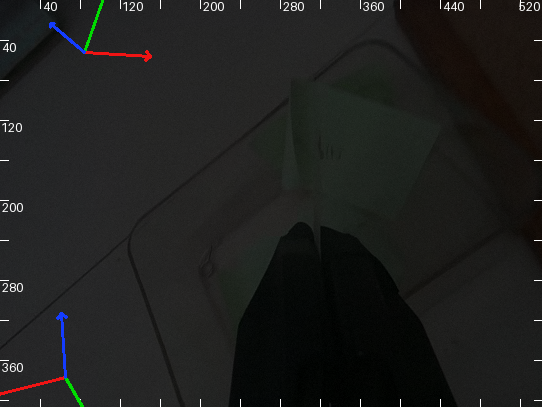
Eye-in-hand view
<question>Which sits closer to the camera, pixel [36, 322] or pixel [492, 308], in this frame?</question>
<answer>pixel [492, 308]</answer>
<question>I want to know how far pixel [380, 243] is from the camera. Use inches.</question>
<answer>7</answer>
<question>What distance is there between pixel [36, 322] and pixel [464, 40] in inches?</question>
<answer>12</answer>
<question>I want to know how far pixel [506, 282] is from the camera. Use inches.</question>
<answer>6</answer>
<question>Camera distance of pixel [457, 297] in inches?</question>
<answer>6</answer>
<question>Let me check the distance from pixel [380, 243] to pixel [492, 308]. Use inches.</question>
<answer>2</answer>
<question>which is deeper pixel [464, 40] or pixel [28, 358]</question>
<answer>pixel [28, 358]</answer>
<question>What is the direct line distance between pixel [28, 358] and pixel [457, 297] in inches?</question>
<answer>10</answer>
